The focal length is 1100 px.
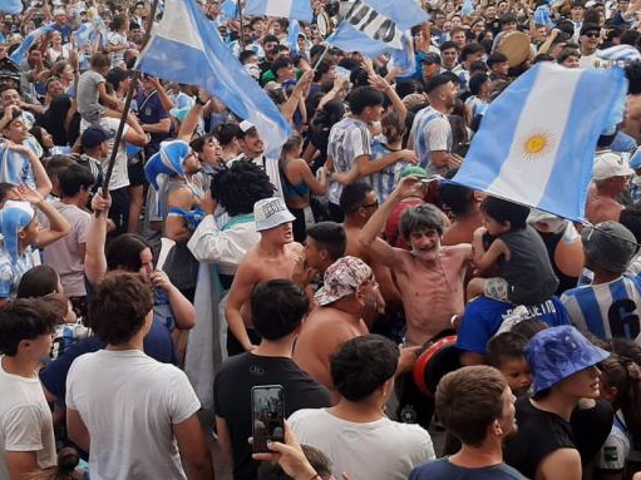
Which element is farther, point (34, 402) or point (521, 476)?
point (34, 402)

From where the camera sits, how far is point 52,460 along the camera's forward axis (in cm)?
442

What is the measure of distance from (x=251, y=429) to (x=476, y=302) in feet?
4.87

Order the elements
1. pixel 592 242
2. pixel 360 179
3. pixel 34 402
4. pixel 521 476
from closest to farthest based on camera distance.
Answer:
1. pixel 521 476
2. pixel 34 402
3. pixel 592 242
4. pixel 360 179

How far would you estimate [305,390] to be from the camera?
4.34 meters

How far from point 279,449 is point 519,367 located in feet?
5.33

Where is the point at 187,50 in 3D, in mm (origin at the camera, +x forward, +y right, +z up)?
(6201, -756, 1079)

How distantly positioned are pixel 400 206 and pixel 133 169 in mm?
4070

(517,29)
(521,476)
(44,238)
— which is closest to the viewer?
(521,476)

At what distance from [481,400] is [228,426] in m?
1.21

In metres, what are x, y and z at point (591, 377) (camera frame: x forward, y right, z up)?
(4.12, 0.98, -0.50)

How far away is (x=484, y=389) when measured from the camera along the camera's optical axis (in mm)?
3607

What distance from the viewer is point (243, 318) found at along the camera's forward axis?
583 cm

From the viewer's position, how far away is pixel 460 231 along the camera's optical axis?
641 cm

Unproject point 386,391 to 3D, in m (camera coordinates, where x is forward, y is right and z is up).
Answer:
(3.97, 0.23, -0.54)

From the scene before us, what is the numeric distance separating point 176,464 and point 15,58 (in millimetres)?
13379

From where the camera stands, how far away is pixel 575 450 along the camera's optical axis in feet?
13.0

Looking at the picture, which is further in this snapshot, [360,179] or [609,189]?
[360,179]

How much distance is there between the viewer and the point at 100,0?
3245 centimetres

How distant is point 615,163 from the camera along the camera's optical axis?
6753 mm

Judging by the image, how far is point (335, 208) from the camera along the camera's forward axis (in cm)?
896

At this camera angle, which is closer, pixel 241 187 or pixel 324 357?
pixel 324 357

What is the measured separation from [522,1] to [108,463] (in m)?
20.2
